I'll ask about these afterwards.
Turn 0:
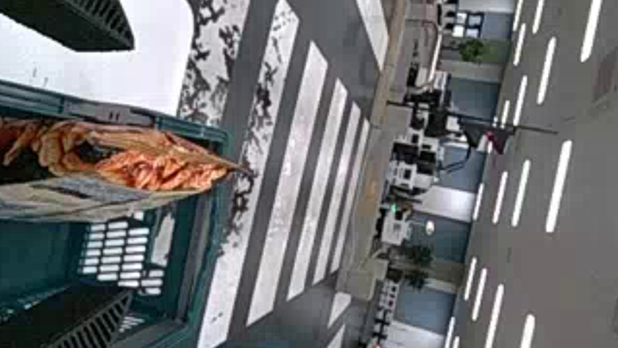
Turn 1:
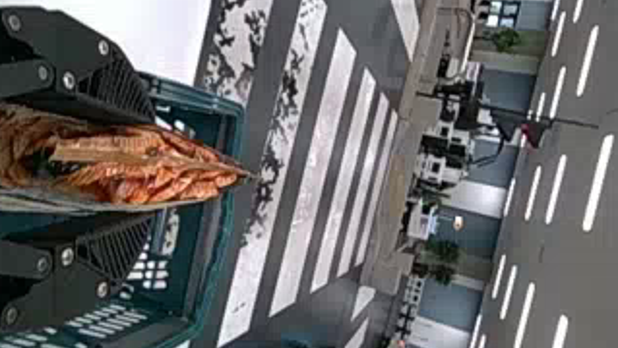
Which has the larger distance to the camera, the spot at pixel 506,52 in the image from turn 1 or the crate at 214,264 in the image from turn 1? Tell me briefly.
The spot at pixel 506,52 in the image from turn 1 is farther.
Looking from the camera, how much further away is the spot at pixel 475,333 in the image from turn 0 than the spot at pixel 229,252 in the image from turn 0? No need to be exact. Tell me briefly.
by 6.7 m
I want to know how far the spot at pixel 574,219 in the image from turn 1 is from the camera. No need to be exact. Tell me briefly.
Looks like 6.1 m.
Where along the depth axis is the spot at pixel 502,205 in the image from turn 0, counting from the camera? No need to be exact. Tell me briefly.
Estimated at 9.6 m.
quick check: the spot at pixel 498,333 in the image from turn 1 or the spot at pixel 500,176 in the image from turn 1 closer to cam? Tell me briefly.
The spot at pixel 498,333 in the image from turn 1 is the nearer one.
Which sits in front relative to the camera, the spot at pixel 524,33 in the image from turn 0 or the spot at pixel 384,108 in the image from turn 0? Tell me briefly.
The nearer one is the spot at pixel 384,108 in the image from turn 0.
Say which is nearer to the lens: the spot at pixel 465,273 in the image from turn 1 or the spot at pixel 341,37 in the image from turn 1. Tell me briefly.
The spot at pixel 341,37 in the image from turn 1 is in front.
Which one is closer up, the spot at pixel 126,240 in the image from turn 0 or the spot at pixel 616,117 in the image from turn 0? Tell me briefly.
The spot at pixel 126,240 in the image from turn 0 sits closer.
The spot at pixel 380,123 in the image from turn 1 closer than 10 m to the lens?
Yep
